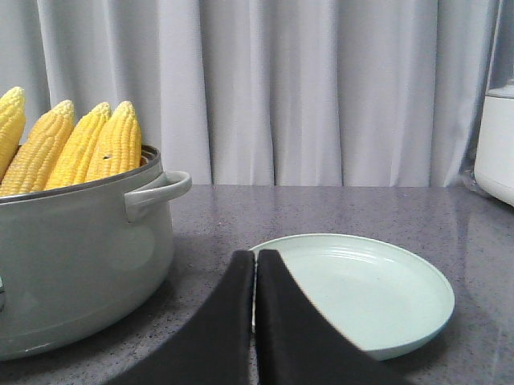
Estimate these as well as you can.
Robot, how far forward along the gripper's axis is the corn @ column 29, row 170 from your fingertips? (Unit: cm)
27.5 cm or so.
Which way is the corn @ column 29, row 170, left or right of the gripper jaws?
left
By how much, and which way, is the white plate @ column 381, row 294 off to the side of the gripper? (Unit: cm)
11.5 cm to the right, roughly.
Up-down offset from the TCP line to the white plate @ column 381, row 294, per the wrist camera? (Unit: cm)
It's 15.9 cm down.
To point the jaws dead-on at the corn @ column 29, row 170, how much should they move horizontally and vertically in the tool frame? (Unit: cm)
The gripper should go 22.2 cm to the left and 6.3 cm down.
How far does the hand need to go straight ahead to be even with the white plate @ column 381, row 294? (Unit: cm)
About 20.1 cm, forward only.
